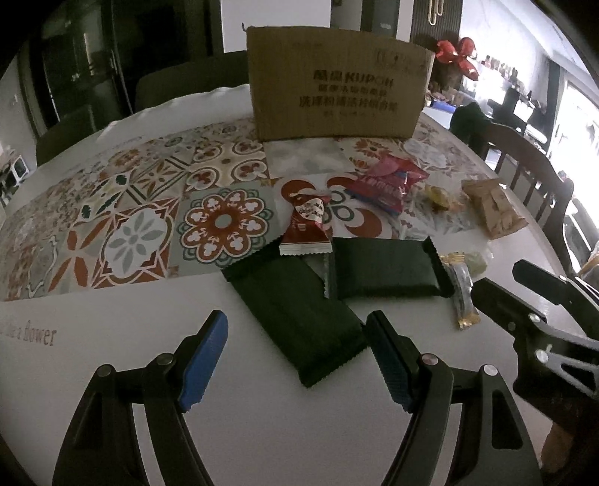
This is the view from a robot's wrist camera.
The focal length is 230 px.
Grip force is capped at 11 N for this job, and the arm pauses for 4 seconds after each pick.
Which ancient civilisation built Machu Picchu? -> The Inca
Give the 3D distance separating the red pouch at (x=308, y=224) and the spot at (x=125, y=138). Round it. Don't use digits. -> Forty-six centimetres
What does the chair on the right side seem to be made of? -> Dark wood
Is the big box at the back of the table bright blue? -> No, it's brown.
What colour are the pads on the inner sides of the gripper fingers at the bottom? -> The pads on the gripper fingers are blue.
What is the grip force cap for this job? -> The grip force is capped at 11 N.
